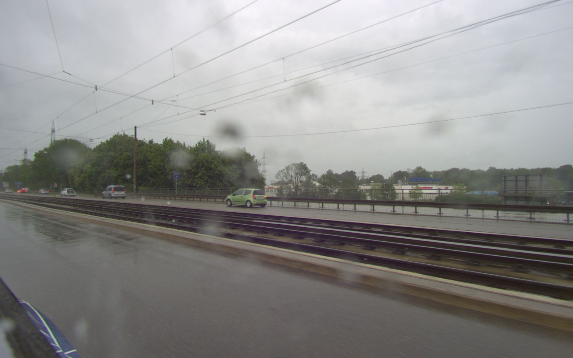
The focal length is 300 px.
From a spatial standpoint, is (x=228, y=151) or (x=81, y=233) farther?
(x=228, y=151)

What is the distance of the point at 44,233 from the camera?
30.6 ft

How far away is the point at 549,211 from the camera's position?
538 inches

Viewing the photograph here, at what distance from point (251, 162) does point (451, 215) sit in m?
57.7

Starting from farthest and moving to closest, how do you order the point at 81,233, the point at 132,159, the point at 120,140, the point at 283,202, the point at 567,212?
the point at 120,140, the point at 132,159, the point at 283,202, the point at 567,212, the point at 81,233

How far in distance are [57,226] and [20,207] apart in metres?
16.2

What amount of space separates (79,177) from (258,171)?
46.8m

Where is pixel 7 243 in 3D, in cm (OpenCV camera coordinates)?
(-717, 166, 776)

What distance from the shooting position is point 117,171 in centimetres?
5992

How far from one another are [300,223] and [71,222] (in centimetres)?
965

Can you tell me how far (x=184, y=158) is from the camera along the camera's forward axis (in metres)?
44.8

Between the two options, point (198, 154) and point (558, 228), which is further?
point (198, 154)

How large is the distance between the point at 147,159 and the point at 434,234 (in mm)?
52672

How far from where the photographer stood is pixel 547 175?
31.1 meters

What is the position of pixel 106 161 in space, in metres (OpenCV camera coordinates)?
(-36.60, -3.35, 61.93)

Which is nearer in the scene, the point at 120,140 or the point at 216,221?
the point at 216,221

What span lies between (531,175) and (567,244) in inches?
1285

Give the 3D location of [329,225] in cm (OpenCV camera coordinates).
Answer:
(180, 173, 1130)

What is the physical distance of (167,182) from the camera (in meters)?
49.7

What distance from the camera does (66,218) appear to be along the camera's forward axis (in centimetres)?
1427

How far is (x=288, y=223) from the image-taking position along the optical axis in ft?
34.8

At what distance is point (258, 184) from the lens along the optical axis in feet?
228

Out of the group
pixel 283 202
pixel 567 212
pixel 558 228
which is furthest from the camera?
pixel 283 202
